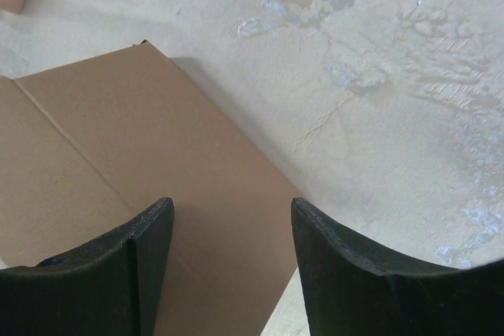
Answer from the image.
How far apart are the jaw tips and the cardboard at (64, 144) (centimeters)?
about 8.4 cm
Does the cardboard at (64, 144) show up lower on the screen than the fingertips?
no
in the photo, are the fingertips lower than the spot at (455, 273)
no
